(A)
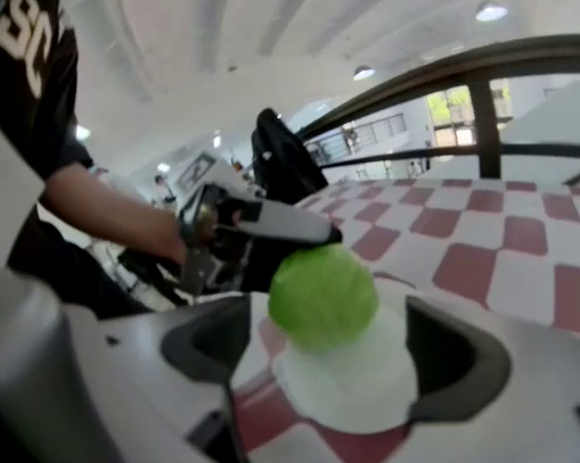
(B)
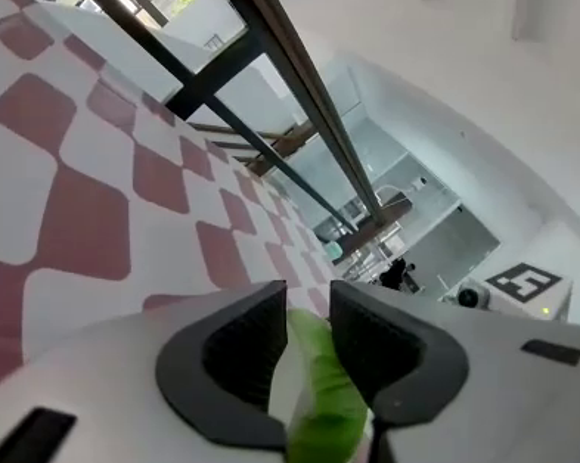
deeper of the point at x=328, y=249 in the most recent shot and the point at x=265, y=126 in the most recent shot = The point at x=265, y=126 in the most recent shot.
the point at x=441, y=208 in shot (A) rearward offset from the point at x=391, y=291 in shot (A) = 2.7 inches.
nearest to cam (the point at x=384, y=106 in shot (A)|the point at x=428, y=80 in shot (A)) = The point at x=428, y=80 in shot (A).
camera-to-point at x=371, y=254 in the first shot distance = 9.4 inches.
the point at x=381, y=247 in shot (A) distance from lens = 9.4 inches.
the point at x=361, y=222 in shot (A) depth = 12.9 inches.
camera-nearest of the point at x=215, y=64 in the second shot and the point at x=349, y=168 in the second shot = The point at x=215, y=64 in the second shot.
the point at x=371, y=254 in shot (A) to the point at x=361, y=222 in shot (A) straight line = 4.2 inches.
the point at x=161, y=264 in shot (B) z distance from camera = 6.8 inches.
